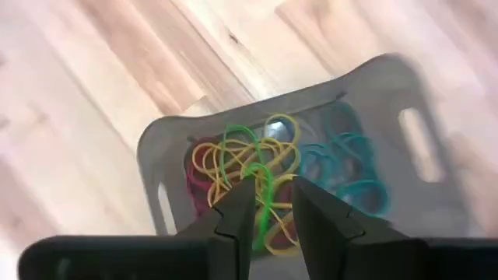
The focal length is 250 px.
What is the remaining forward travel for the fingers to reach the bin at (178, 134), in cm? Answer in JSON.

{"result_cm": 13.6}

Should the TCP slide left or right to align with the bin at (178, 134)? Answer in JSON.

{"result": "left"}

